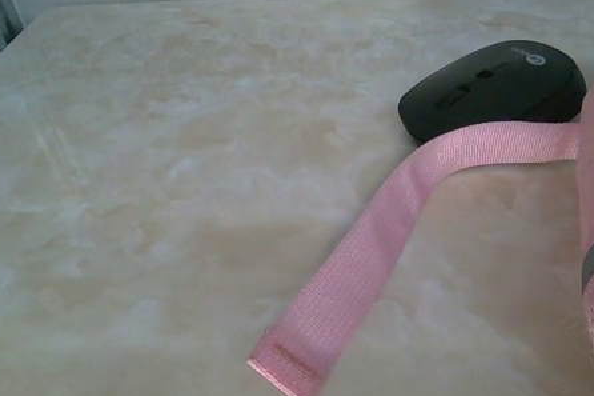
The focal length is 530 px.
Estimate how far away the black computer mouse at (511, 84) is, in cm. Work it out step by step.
True span ≈ 8.8 cm
Edges: (398, 101), (581, 74)
Span in pixels = √((581 - 398)² + (101 - 74)²) = 185 px
Depth = focal length × true span / span in pixels = 530 × 8.8 / 185 = 25.2 cm
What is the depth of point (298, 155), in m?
0.267
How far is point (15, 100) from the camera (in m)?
0.332
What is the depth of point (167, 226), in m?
0.238
